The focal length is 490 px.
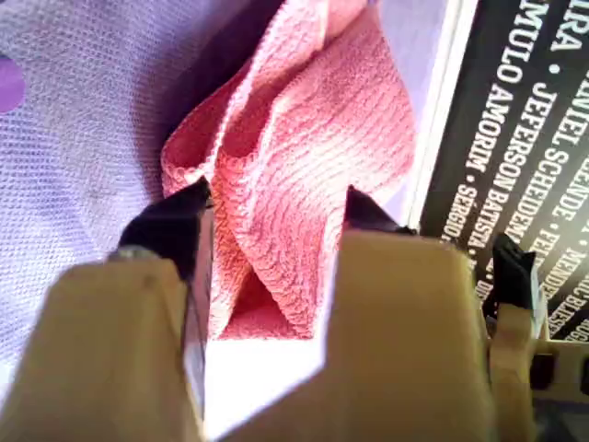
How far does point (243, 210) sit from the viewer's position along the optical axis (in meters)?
0.17
